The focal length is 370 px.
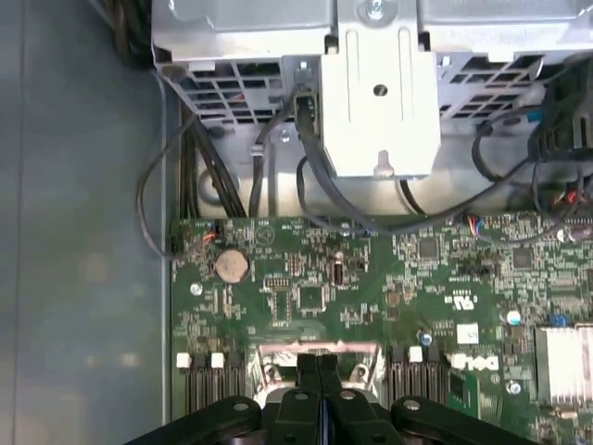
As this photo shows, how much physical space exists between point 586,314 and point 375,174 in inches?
7.04

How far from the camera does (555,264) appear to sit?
8.88 inches

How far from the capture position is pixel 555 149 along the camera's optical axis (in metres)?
0.17

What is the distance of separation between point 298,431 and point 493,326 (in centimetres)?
18.3

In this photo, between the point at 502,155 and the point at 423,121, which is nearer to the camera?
the point at 423,121

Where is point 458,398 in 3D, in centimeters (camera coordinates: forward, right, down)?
(20.5, 9.2, 9.7)

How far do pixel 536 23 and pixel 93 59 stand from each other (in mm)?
188

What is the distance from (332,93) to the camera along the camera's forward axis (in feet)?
0.50

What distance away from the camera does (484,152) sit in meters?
0.24

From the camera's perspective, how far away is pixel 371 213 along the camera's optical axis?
244 mm

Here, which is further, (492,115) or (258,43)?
(492,115)

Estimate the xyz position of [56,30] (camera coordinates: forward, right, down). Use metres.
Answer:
(0.131, -0.086, -0.071)

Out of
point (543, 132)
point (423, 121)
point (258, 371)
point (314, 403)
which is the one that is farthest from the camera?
point (258, 371)

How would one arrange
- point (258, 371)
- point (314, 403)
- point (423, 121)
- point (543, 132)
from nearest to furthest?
point (314, 403) < point (423, 121) < point (543, 132) < point (258, 371)

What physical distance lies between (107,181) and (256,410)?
11.8 centimetres

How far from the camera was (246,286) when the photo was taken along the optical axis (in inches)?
9.10

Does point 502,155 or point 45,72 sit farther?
point 502,155

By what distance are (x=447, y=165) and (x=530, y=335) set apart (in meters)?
0.12

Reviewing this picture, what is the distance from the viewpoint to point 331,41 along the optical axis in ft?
0.52

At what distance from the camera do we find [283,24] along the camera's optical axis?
0.16 meters

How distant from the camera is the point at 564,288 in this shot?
0.737 ft

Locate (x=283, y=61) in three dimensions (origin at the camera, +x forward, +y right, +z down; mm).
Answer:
(162, -5, -73)

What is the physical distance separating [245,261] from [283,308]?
1.49 inches
